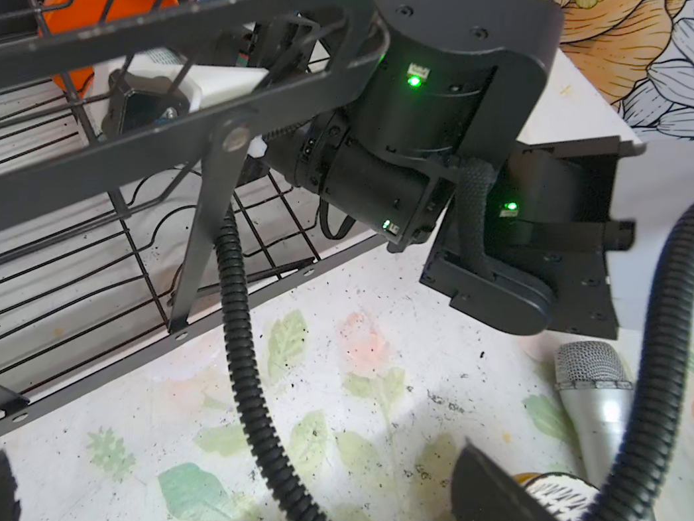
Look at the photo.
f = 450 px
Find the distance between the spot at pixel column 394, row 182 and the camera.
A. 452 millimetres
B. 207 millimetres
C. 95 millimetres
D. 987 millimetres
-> B
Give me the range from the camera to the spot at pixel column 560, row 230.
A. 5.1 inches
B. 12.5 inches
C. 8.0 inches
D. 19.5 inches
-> C
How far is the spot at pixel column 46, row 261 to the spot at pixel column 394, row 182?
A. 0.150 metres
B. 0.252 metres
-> B
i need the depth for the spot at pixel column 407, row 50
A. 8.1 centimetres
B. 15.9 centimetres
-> B
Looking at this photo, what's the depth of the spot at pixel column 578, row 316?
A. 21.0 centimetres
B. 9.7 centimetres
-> A
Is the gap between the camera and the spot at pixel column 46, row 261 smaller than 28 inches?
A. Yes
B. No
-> A
